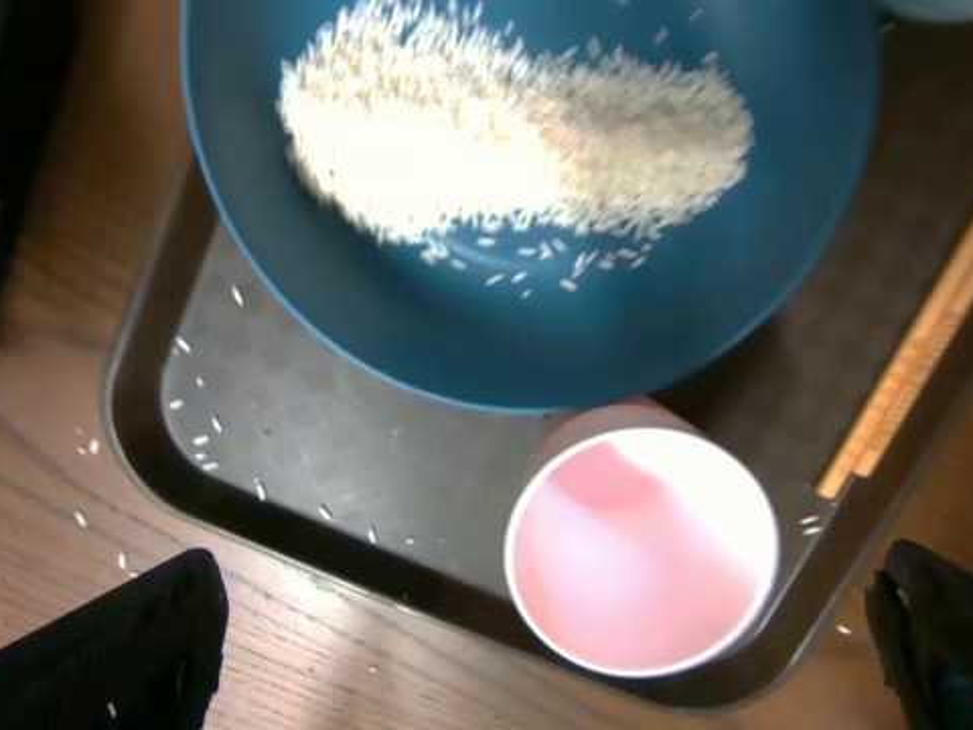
Question: Where would the brown serving tray at (288, 449) land, top or bottom, once the image is given a quarter-turn counterclockwise?
Answer: bottom

Question: Measuring x from the photo's centre, increasing to the right, is the pink cup at (639, 546)'s horizontal error positive or negative?
Answer: positive

Question: Counting pixel columns from the left edge, does the brown serving tray at (288, 449) come before the middle column?
Answer: yes

